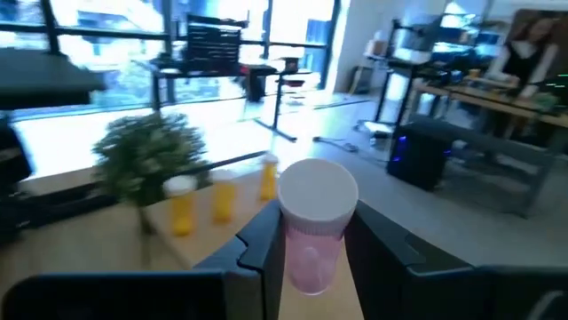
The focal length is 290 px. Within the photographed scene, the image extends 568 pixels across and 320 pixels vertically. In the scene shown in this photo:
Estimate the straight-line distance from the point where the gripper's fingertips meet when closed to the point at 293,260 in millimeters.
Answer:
22

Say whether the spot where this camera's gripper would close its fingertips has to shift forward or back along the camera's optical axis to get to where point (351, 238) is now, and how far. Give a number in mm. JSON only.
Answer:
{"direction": "back", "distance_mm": 19}

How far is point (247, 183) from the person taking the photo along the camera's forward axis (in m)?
0.427

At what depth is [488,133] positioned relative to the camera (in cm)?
254.0

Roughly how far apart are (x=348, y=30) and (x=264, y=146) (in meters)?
2.916

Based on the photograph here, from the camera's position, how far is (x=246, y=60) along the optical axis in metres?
2.658

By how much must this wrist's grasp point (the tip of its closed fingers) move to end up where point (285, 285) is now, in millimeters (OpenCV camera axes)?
(-15, 100, 162)

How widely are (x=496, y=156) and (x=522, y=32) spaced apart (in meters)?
1.299

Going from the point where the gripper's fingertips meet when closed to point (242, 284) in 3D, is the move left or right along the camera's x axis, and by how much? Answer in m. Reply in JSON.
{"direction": "left", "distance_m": 0.018}

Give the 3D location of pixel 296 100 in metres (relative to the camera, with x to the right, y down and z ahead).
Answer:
(0.115, -0.931, 4.509)

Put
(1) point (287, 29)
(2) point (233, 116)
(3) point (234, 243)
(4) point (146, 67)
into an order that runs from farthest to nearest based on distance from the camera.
(1) point (287, 29) > (2) point (233, 116) > (4) point (146, 67) > (3) point (234, 243)

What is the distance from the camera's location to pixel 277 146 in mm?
2969

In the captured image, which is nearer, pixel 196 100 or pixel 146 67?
pixel 146 67

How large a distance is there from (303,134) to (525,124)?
208.0 centimetres

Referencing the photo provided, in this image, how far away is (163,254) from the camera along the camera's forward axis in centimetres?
47.3

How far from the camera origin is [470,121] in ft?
9.465

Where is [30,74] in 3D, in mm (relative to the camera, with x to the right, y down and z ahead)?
(-733, -244, 804)

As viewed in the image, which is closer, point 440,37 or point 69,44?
point 69,44

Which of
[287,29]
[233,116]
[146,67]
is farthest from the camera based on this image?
[287,29]

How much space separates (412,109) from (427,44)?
696 millimetres

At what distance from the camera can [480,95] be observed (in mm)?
2372

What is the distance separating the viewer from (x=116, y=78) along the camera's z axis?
3063mm

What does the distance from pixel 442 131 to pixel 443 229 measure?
94.9 centimetres

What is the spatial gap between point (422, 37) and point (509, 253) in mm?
2182

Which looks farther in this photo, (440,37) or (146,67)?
(440,37)

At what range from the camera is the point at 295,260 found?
10.9cm

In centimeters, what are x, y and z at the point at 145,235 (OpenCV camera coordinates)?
(-25.5, 13.2, 50.7)
